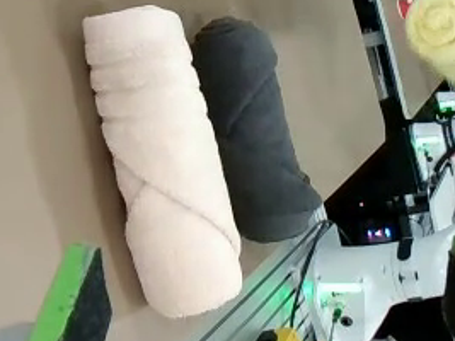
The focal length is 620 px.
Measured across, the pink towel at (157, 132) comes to 2.8 in.
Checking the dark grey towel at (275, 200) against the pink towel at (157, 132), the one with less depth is the pink towel.
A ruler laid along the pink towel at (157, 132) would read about 8.2 in.
